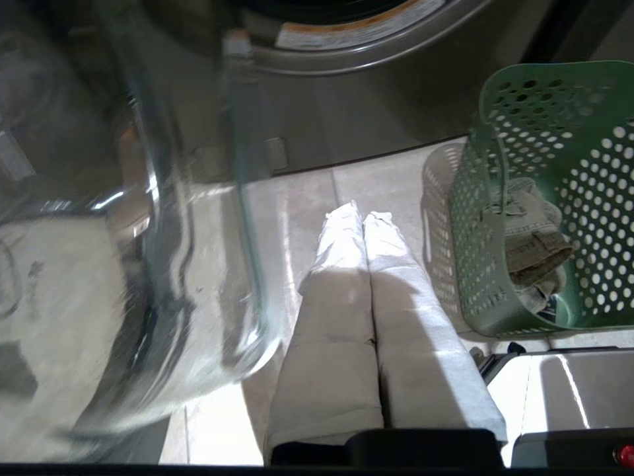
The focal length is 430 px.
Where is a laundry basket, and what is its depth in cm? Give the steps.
Position in the image: (584, 127)
Edges: (591, 62), (602, 329)
Size in the image = √((602 - 591)² + (329 - 62)²) = 267 px
True size ≈ 40.8 cm
Depth = focal length · true size / size in the image = 430 · 40.8 / 267 = 65.7 cm
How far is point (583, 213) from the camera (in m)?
0.755
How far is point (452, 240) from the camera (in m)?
0.797
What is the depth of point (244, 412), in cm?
73.9
